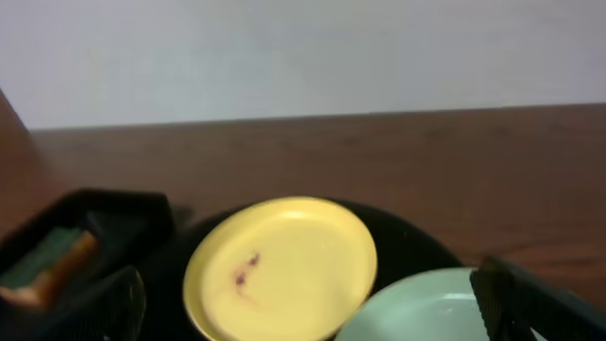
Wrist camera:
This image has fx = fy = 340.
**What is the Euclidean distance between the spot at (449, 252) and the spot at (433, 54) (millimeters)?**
360 mm

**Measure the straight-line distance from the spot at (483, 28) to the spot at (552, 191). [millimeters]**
275 mm

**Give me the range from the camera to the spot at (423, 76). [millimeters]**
569 mm

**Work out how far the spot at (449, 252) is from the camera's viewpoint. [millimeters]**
317 mm

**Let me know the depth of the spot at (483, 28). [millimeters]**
512 mm

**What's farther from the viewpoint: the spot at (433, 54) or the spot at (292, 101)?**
the spot at (292, 101)

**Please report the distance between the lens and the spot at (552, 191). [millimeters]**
379 mm

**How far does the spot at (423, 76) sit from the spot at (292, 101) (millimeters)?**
236 mm

